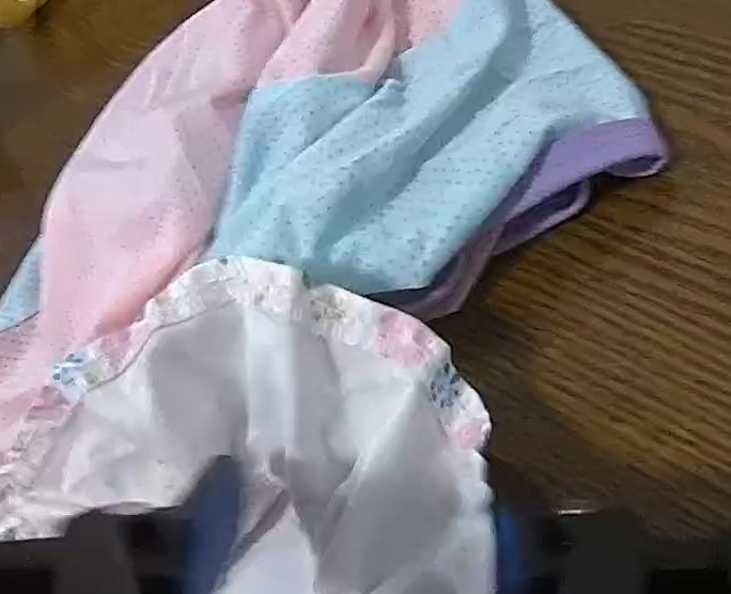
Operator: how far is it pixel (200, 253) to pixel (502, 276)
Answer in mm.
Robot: 87
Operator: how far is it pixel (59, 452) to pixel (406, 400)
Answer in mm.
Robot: 78
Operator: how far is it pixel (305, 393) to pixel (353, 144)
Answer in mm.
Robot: 72
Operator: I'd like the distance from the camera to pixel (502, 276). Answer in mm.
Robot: 199
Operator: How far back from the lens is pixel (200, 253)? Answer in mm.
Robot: 226
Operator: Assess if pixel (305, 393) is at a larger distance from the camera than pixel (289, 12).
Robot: No
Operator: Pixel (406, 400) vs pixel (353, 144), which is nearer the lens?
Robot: pixel (406, 400)
